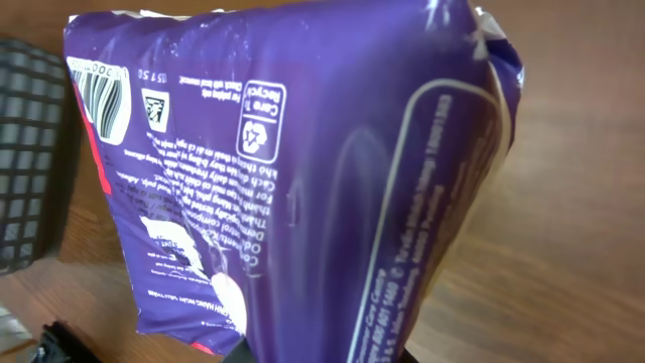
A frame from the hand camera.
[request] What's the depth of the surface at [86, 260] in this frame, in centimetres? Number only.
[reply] 52.3
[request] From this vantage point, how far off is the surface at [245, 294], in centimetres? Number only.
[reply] 6.8
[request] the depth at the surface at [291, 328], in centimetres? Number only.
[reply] 6.1
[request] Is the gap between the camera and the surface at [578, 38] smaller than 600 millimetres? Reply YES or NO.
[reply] YES.
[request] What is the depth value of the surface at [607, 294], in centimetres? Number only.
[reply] 24.2
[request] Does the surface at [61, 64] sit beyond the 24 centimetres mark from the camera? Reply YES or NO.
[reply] YES.
